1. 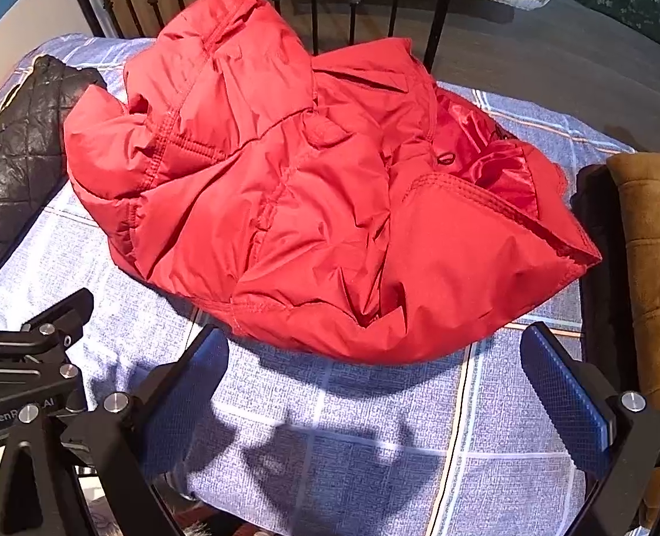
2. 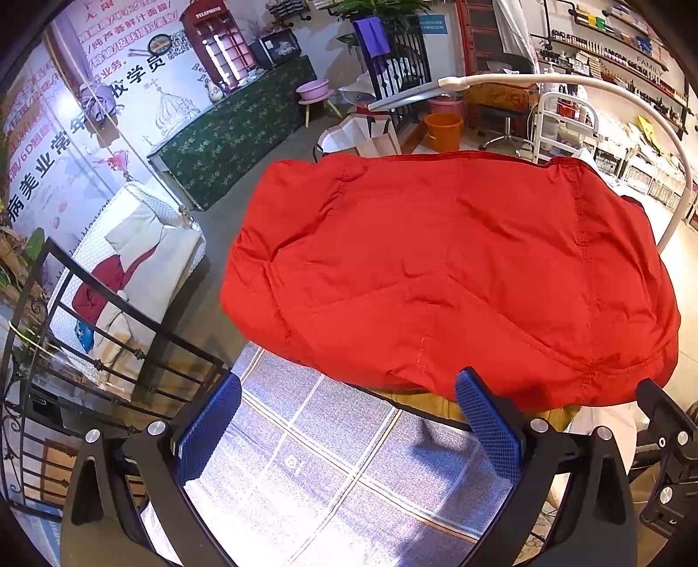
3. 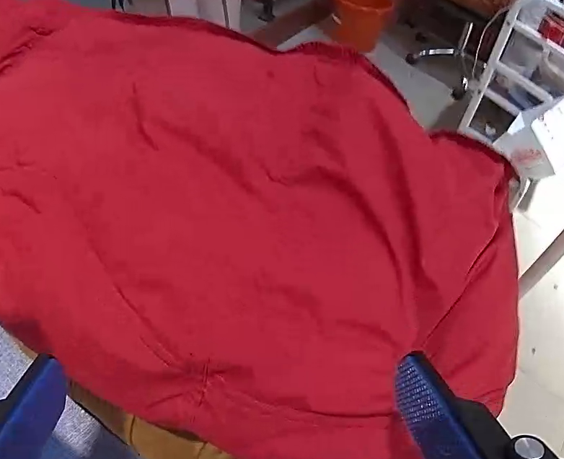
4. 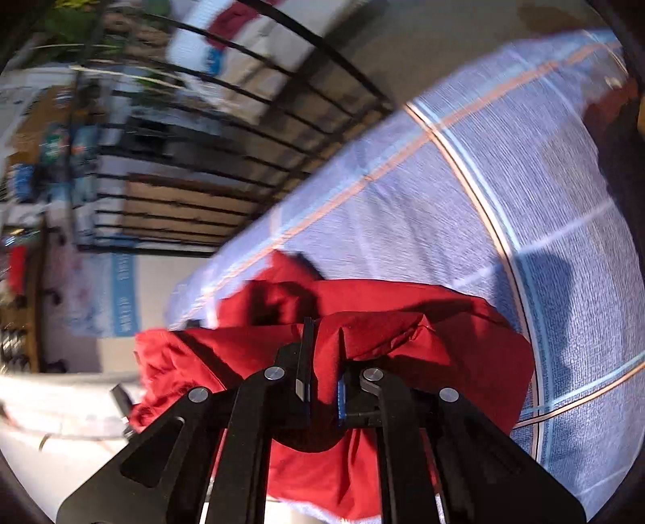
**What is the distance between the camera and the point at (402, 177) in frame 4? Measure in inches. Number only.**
10.1

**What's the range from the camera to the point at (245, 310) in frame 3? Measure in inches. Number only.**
7.4

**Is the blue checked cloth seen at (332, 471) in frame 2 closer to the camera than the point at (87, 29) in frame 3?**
no

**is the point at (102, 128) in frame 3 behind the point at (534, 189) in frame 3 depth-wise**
no

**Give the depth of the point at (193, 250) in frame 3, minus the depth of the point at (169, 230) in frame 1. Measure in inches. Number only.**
-2.2

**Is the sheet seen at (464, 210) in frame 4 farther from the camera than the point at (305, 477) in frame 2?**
no

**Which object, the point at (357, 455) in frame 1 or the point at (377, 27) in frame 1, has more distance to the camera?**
point at (377, 27) in frame 1

